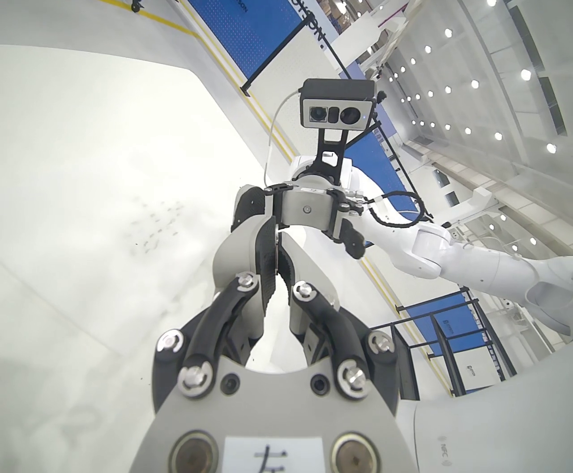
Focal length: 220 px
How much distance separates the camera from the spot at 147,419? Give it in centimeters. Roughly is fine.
About 20cm.

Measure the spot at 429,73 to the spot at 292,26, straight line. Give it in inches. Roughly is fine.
It's about 224in.

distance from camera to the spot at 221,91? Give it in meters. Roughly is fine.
The depth is 2.24m.

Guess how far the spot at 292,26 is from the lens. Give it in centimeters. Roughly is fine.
Roughly 225cm from the viewpoint.

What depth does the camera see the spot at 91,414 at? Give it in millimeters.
Around 172mm.

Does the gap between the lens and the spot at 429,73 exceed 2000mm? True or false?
True.

